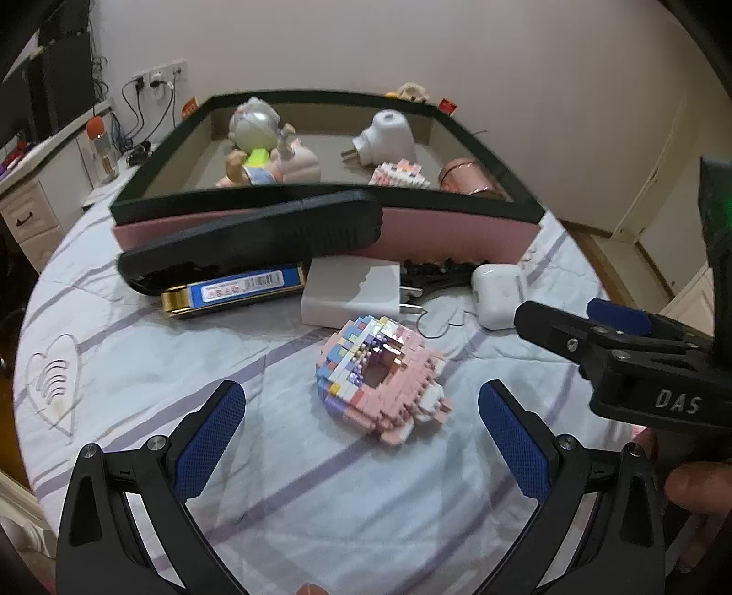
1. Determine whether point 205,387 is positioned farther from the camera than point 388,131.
No
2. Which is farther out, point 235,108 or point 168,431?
Point 235,108
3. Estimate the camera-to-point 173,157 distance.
~17.2 centimetres
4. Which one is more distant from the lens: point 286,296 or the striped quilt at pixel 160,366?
Point 286,296
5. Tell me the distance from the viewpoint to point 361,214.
~12.4 centimetres
